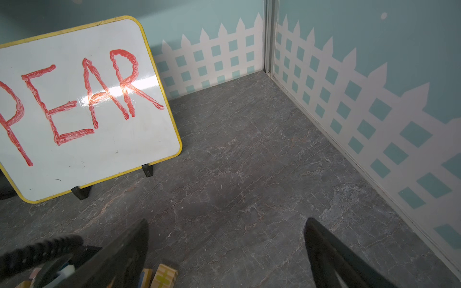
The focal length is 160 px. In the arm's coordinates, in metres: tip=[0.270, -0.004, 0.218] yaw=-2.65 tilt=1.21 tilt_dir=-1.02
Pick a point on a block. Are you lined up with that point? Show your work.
Block: pixel (165, 276)
Going straight down, the gripper lands at: (248, 273)
Gap right in the picture ≈ -0.127 m
Gap up in the picture ≈ -0.006 m
Picture right, in the arm's axes = (cos(yaw), sin(yaw)) = (cos(-2.65), sin(-2.65)) = (-0.882, -0.472)
Picture up, in the arm's axes = (-sin(yaw), cos(yaw)) = (0.472, -0.882)
Move = gap right · picture right + gap up · picture up = -0.127 · (-0.882, -0.472) + (-0.006) · (0.472, -0.882) = (0.109, 0.065) m
Goal = tip + move = (0.270, -0.004) + (0.109, 0.065) = (0.379, 0.061) m
Distance to move = √(0.109² + 0.065²) = 0.127 m
Lined up (within 0.02 m)? 0.127 ≥ 0.02, so no
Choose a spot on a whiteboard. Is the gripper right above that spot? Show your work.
Whiteboard: pixel (98, 144)
Going straight down, the gripper lands at: (248, 273)
Gap right in the picture ≈ -0.302 m
Gap up in the picture ≈ 0.198 m
Picture right, in the arm's axes = (cos(yaw), sin(yaw)) = (cos(-2.65), sin(-2.65)) = (-0.882, -0.472)
Picture up, in the arm's axes = (-sin(yaw), cos(yaw)) = (0.472, -0.882)
Move = gap right · picture right + gap up · picture up = -0.302 · (-0.882, -0.472) + 0.198 · (0.472, -0.882) = (0.360, -0.032) m
Goal = tip + move = (0.270, -0.004) + (0.360, -0.032) = (0.630, -0.036) m
Distance to move = √(0.360² + (-0.032)²) = 0.361 m
Lined up (within 0.02 m)? 0.361 ≥ 0.02, so no
